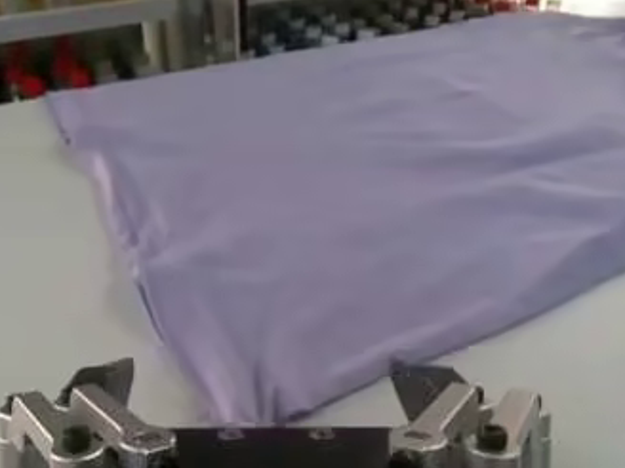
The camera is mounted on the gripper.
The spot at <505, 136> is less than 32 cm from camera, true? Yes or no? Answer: no
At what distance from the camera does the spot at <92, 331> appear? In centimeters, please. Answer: 27.9 cm
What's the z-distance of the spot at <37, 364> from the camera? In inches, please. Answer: 10.3 in
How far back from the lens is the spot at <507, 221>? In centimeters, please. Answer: 37.3 cm
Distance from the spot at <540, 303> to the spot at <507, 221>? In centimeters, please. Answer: 6.8 cm
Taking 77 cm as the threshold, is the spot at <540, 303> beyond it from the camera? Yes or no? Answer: no
